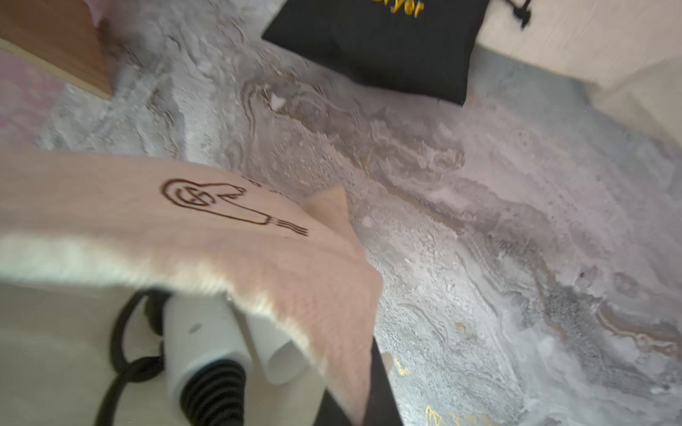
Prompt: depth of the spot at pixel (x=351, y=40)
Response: Its depth is about 23.8 cm.

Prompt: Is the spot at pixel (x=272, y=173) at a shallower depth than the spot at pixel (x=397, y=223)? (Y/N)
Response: N

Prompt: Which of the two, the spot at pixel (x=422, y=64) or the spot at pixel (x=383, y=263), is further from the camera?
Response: The spot at pixel (x=383, y=263) sits farther back.

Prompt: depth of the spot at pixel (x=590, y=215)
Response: Roughly 21.9 cm from the viewpoint.

